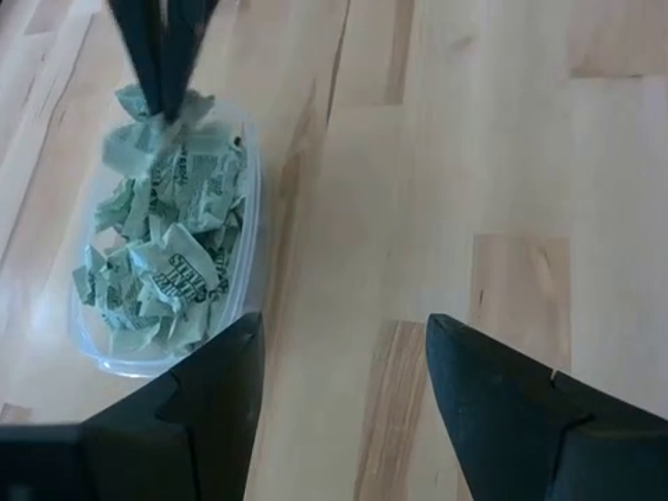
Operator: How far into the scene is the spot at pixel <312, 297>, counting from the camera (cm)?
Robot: Depth: 23.8 centimeters.
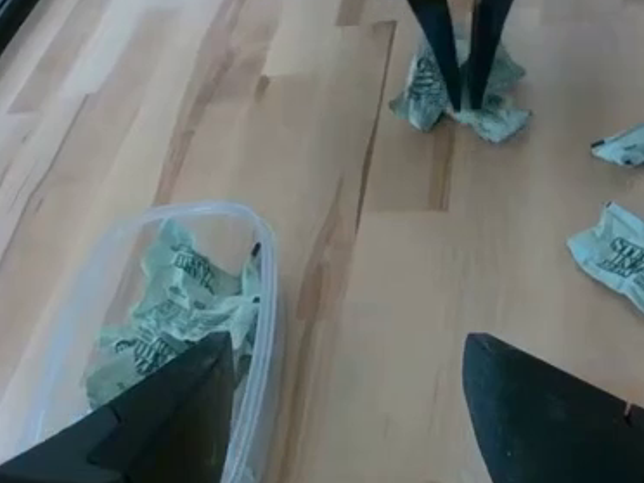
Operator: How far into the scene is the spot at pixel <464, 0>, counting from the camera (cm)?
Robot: Depth: 40.2 centimeters.
